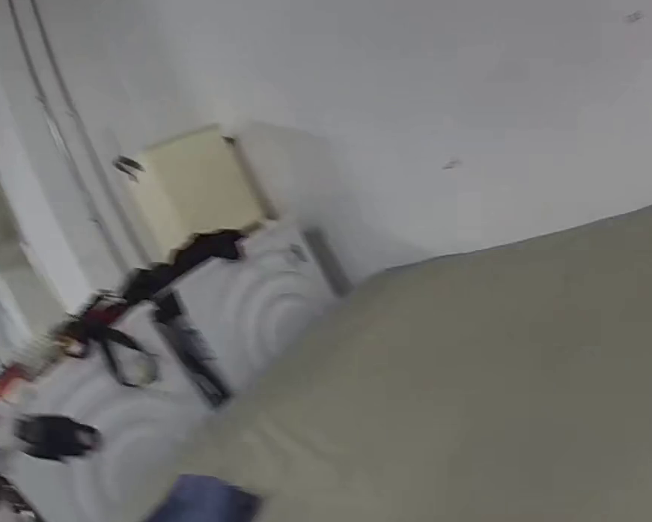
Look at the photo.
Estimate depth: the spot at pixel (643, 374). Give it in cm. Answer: I'd estimate 37.2 cm.
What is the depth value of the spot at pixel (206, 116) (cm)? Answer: Estimated at 186.4 cm.
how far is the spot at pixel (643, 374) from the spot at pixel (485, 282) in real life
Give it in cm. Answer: The distance is about 54.1 cm.
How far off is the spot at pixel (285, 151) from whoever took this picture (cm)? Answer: I'd estimate 166.2 cm.
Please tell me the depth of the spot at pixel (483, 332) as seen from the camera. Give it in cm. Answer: About 68.4 cm.
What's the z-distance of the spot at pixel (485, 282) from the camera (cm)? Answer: 90.8 cm or so.
